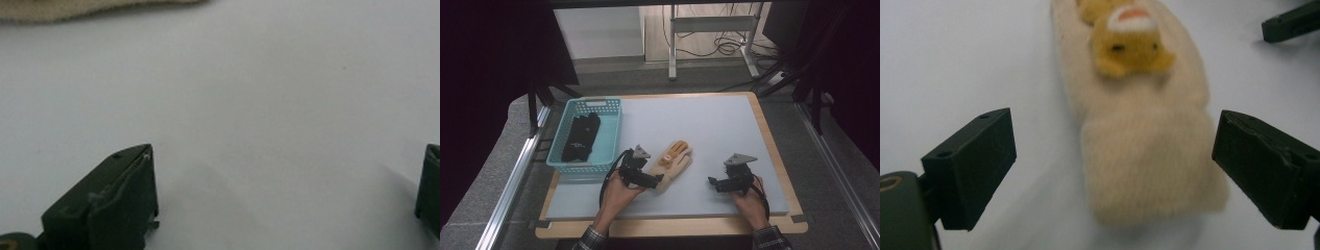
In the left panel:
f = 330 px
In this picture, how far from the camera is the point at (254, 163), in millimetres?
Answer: ~112 mm
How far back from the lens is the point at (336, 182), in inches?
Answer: ~4.1 in
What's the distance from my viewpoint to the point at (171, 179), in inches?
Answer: ~4.4 in
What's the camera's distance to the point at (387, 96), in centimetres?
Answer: ~12.0 cm
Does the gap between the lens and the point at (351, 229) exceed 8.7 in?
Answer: no
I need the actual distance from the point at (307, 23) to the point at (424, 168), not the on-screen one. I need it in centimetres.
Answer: ~8.5 cm
